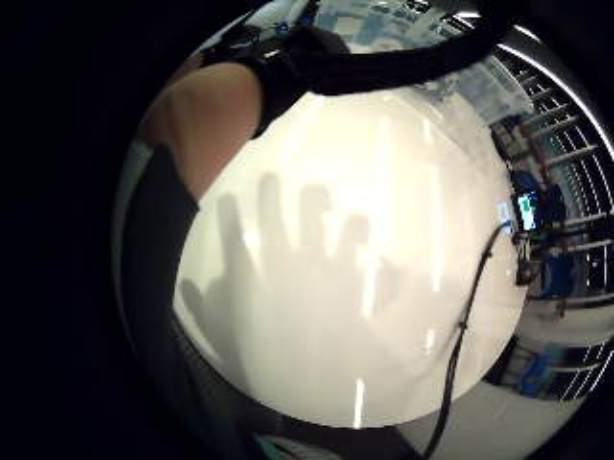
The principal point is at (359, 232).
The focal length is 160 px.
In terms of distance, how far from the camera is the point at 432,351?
155 millimetres
